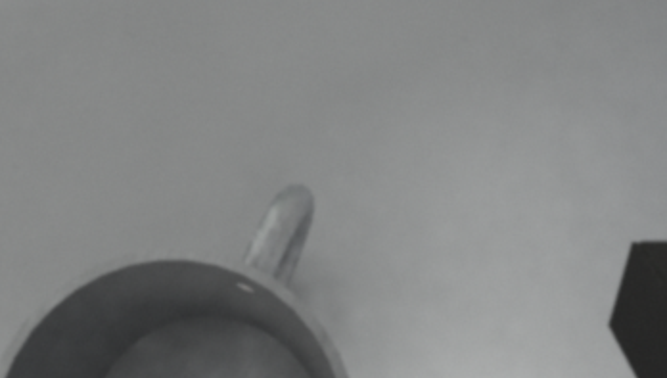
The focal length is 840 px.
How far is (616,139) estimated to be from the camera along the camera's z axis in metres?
0.342

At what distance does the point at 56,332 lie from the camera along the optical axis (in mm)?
221

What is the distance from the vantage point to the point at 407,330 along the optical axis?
0.316 metres

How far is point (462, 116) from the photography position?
1.121 ft

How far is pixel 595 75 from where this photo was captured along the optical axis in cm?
35.0

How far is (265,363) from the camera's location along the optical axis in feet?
1.002
